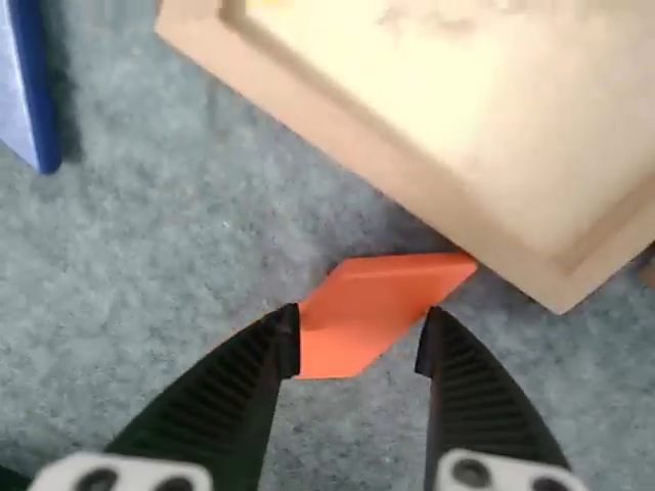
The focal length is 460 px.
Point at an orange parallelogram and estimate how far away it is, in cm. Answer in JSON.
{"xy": [378, 307], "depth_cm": 12.1}
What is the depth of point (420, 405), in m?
0.150
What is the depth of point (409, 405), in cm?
15.0
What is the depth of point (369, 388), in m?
0.147
